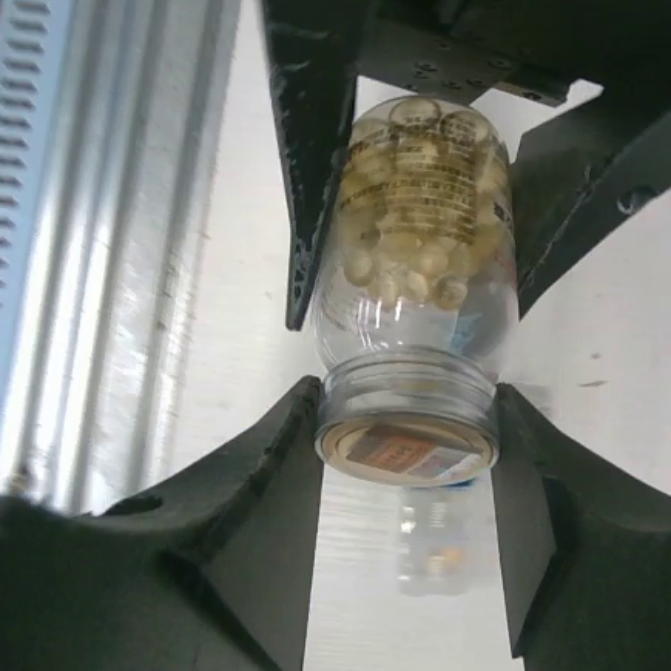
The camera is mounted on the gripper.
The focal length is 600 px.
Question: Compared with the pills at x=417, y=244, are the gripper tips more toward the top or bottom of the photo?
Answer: Bottom.

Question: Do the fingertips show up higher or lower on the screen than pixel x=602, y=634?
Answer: Higher.

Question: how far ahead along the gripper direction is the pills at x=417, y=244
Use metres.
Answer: 0.015 metres.

